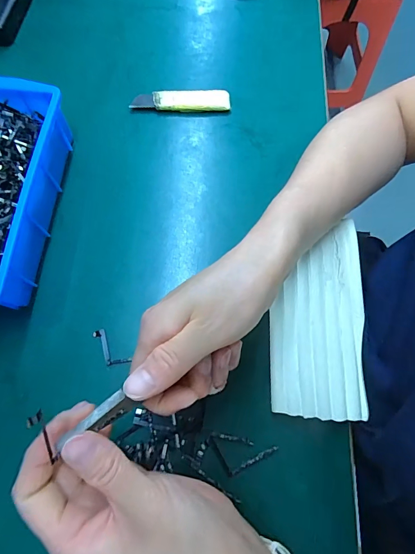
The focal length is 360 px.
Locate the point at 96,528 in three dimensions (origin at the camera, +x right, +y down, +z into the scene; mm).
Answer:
(-57, 126, 196)

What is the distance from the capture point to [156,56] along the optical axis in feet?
1.300

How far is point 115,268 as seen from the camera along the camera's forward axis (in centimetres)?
32.8

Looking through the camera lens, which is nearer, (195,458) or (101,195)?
(195,458)

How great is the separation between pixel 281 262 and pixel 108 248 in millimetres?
173

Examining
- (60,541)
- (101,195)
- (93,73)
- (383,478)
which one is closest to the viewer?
(60,541)

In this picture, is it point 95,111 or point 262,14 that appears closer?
point 95,111

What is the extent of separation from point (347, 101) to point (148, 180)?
3.460 ft

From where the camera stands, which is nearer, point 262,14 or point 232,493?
point 232,493

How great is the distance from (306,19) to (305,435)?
0.458 m

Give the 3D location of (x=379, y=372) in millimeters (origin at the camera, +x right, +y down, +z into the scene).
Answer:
(131, 71, 284)

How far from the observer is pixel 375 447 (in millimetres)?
277

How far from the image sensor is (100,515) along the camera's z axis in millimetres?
202

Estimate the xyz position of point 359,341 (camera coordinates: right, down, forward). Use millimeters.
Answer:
(123, 50, 300)

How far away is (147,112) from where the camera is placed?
373 millimetres

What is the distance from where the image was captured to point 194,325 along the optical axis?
21.0cm

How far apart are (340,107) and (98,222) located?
3.625ft

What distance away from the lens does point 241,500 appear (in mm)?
286

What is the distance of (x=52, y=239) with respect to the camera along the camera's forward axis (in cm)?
33.0

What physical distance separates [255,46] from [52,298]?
36.3 cm

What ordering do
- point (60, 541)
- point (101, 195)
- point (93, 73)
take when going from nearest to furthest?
point (60, 541)
point (101, 195)
point (93, 73)

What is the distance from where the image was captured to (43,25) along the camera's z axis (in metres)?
0.404

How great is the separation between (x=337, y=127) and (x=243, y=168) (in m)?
0.096
